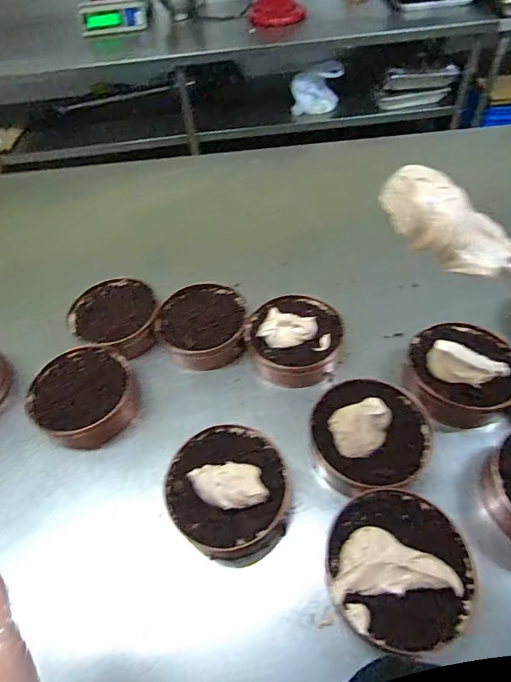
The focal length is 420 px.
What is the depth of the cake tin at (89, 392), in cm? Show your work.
Edges: (25, 397), (139, 397)
Real size ≈ 17.3 cm
Size in pixels = 139 - 25 = 114 px
Depth = focal length × real size / size in pixels = 420 × 17.3 / 114 = 63.7 cm
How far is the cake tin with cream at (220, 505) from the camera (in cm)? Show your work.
Edges: (228, 424), (228, 567)
Real size ≈ 17.4 cm
Size in pixels = 567 - 424 = 143 px
Depth = focal length × real size / size in pixels = 420 × 17.4 / 143 = 51.1 cm
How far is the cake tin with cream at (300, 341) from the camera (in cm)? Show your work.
Edges: (244, 341), (343, 341)
Real size ≈ 15.7 cm
Size in pixels = 343 - 244 = 99 px
Depth = focal length × real size / size in pixels = 420 × 15.7 / 99 = 66.6 cm
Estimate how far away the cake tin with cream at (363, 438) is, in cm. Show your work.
Edges: (309, 436), (432, 436)
Real size ≈ 15.8 cm
Size in pixels = 432 - 309 = 123 px
Depth = focal length × real size / size in pixels = 420 × 15.8 / 123 = 54.0 cm
